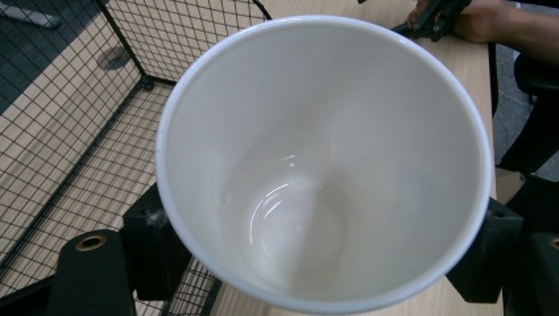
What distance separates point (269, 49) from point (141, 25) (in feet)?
1.509

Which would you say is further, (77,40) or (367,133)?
(77,40)

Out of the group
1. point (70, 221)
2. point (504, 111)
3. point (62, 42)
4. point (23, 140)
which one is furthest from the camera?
point (62, 42)

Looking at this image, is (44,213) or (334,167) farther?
(44,213)

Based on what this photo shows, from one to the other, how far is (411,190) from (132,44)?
46.8 centimetres

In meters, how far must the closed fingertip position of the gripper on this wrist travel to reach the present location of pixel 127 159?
0.285

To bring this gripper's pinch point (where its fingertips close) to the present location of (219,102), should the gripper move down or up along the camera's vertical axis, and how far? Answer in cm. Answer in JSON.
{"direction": "up", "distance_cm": 2.2}

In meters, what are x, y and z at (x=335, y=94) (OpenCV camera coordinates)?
(0.016, -0.019, 0.083)

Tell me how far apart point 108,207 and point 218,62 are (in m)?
0.297

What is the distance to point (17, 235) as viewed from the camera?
11.49 inches

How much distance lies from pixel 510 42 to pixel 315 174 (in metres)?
0.431

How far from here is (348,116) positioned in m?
0.088

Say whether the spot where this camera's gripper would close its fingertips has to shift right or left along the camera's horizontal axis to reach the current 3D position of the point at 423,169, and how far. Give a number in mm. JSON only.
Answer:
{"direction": "right", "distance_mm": 27}

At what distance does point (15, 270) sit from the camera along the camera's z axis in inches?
10.82

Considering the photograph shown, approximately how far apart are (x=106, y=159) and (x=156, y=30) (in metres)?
0.229

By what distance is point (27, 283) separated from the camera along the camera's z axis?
268mm

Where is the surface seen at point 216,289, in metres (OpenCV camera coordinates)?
(-0.057, 0.119, 0.260)

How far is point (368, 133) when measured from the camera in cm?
8.7

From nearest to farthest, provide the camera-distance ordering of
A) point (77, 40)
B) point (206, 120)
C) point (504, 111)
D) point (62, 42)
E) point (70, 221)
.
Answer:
point (206, 120), point (70, 221), point (77, 40), point (504, 111), point (62, 42)

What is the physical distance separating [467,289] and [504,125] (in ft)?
4.051

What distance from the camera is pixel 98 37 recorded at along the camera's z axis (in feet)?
1.434

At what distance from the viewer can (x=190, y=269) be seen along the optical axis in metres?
0.270

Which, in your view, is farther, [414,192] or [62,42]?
[62,42]

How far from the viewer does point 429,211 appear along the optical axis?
0.068m

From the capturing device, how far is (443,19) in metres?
0.324

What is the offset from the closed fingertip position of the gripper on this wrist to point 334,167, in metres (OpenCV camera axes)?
(0.012, -0.004, 0.002)

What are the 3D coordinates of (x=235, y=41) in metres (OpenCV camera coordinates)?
(-0.010, -0.026, 0.064)
